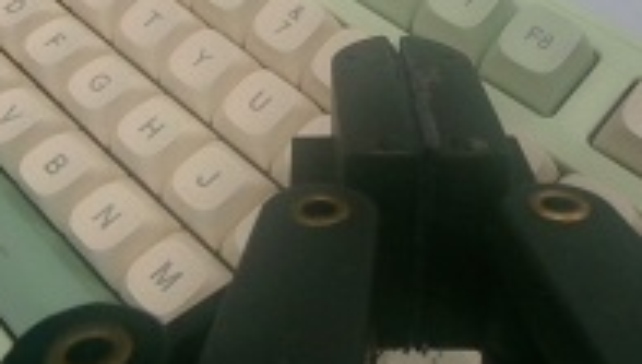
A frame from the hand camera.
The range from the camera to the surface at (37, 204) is 15.2 cm.
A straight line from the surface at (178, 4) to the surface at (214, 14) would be 1.0 cm long.
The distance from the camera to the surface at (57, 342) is 5.7 cm.
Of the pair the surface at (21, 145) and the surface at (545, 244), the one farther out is the surface at (21, 145).
